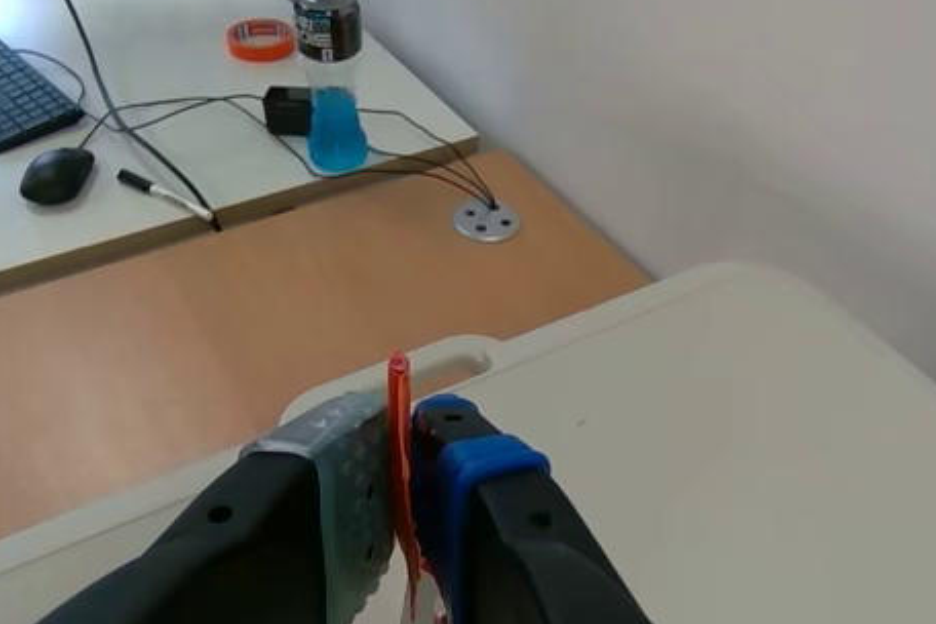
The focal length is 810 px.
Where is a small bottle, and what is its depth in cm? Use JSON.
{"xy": [331, 35], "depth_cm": 82.0}
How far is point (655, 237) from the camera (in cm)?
82.6
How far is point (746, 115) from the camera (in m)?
0.67
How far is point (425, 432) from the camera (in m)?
0.12
